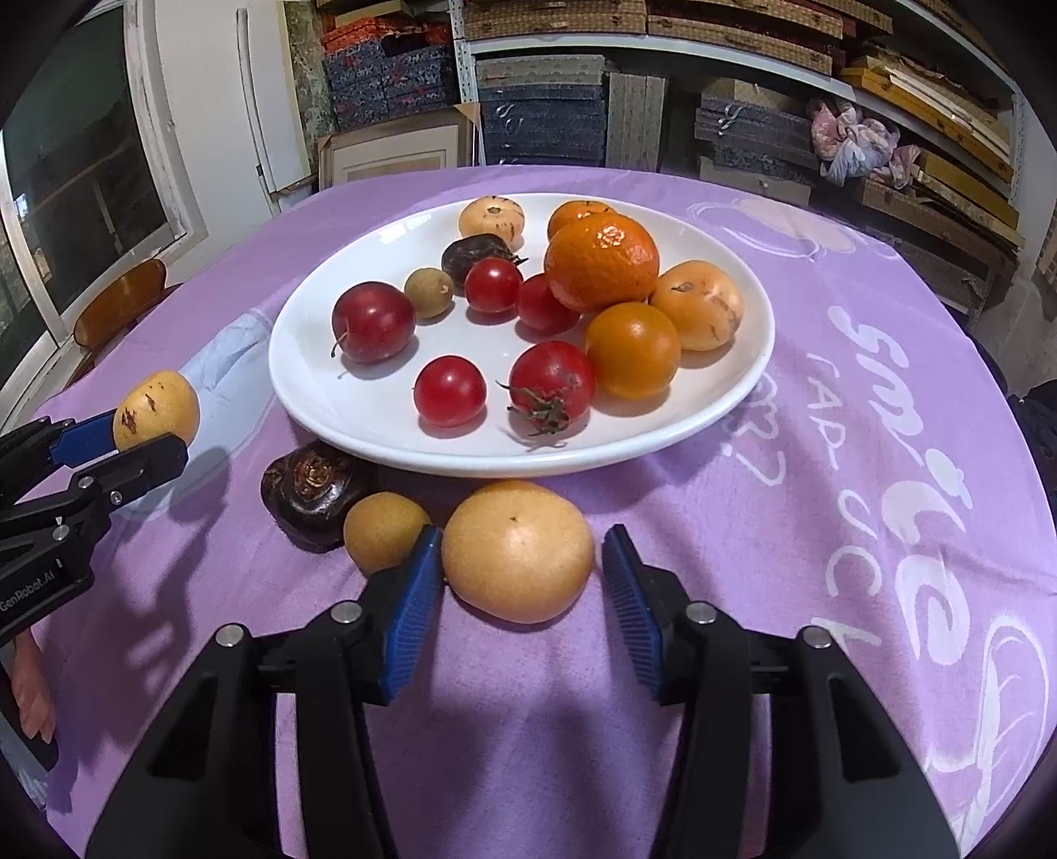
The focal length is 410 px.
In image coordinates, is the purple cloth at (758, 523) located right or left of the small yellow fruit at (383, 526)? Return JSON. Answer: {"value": "right"}
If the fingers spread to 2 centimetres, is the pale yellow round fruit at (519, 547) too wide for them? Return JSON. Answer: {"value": true}
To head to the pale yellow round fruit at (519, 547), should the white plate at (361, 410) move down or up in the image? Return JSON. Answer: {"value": "down"}
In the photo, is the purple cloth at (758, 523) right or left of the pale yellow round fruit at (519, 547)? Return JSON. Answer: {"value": "right"}
